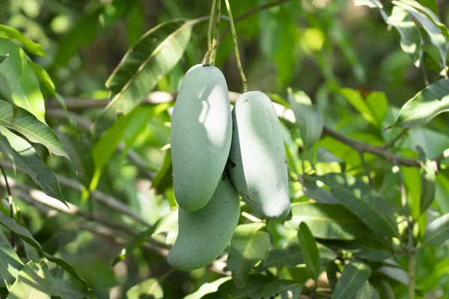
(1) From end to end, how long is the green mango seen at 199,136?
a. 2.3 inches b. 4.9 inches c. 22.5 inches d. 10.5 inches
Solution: b
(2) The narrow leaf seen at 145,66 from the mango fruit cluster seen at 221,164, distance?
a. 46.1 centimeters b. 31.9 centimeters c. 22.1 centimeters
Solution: b
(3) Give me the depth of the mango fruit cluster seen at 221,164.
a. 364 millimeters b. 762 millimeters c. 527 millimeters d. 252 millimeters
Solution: b
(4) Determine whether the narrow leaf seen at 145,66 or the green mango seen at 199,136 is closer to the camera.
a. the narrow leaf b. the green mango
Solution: b
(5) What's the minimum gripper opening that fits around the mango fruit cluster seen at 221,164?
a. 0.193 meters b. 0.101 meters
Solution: b
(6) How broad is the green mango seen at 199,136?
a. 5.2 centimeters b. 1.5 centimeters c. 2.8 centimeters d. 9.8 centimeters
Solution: a
